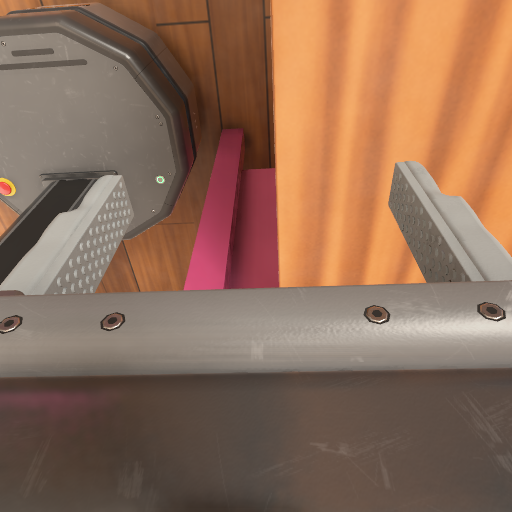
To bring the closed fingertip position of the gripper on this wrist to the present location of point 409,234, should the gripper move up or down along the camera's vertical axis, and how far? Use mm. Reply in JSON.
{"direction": "down", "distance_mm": 20}

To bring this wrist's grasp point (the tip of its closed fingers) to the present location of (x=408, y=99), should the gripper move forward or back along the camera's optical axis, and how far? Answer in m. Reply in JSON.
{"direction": "forward", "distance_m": 0.128}

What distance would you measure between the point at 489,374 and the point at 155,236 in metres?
1.308

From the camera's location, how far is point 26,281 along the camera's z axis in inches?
4.13

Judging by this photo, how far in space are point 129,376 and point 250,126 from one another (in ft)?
3.524

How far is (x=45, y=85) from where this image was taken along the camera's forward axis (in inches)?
30.06

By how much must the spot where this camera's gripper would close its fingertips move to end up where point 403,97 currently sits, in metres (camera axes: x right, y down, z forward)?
(0.111, -0.092, 0.127)

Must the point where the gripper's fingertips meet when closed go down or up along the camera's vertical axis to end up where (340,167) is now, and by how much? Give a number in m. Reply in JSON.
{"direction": "up", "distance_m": 0.047}

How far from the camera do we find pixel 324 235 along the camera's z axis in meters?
0.368

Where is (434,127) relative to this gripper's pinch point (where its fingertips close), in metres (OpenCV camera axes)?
(0.140, -0.074, 0.141)

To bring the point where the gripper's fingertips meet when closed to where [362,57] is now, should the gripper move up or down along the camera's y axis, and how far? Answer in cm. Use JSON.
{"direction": "up", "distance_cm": 11.3}

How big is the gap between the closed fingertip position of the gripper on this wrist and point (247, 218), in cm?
61.6

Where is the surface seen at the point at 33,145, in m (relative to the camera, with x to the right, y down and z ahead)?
(-0.490, -0.243, 0.841)

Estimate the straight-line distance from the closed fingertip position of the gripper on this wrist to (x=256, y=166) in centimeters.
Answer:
101.0

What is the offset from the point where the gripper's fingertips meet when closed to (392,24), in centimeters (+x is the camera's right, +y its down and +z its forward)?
(9.2, -12.9, 9.8)

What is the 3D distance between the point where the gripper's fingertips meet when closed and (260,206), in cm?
65.2

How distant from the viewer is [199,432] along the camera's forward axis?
0.055 metres

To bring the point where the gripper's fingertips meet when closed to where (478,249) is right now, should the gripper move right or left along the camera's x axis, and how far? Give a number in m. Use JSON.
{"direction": "right", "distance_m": 0.060}

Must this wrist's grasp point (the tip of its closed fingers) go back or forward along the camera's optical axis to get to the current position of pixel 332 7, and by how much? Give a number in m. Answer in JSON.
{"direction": "forward", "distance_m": 0.093}

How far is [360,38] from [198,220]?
1035 millimetres
